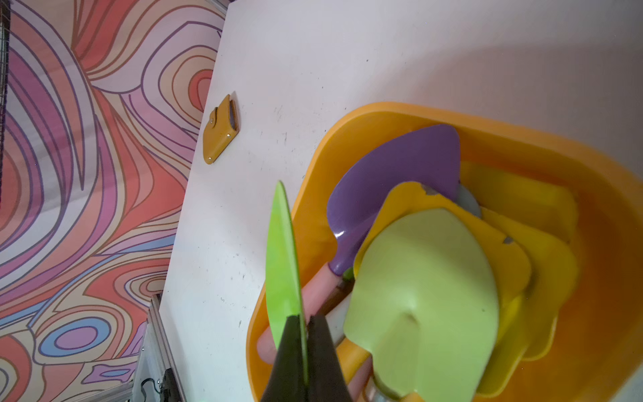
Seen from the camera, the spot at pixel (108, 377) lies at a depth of 24.9 inches.
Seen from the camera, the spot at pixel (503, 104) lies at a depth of 6.1 inches.
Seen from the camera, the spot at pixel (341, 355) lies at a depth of 6.2 inches.
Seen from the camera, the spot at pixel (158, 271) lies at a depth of 24.8 inches.
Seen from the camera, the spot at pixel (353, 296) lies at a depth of 6.1 inches.
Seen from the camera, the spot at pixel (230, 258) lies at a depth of 14.7 inches.
